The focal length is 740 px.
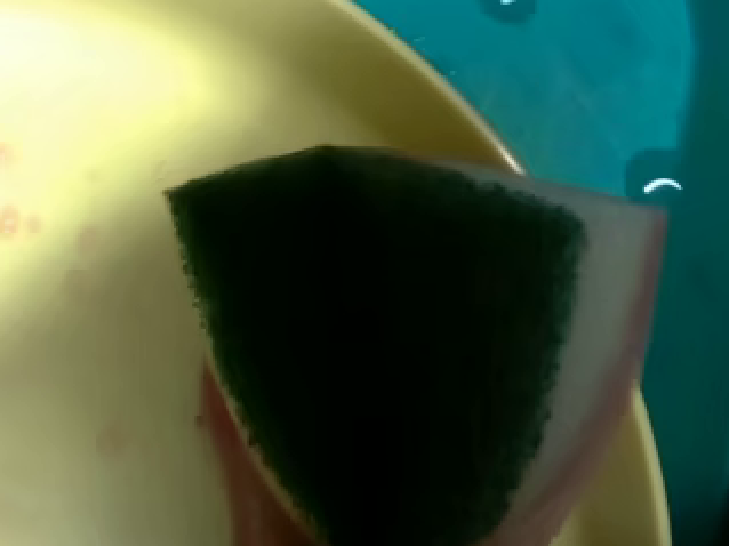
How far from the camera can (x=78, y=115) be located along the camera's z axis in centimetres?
10.4

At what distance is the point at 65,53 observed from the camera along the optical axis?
103mm

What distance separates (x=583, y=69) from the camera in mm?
109

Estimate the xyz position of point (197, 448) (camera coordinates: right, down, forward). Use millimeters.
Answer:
(-24, 25, 106)

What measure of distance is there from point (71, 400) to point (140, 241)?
2.5 cm

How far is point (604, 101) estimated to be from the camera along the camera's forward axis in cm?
10.9

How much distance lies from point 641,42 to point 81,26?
79 mm

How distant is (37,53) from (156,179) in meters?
0.02

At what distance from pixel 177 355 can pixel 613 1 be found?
3.19 inches

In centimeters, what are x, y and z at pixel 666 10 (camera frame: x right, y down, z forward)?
(4.4, -3.8, 10.8)

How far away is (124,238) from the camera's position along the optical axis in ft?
0.34

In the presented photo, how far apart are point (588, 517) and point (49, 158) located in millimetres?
90

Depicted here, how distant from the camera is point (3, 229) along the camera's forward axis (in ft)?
0.34

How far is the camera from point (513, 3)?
0.11 metres

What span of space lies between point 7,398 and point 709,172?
0.10m

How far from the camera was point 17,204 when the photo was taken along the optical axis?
4.09 inches

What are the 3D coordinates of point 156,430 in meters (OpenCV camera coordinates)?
(-0.030, 0.023, 0.106)

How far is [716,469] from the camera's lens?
102 mm
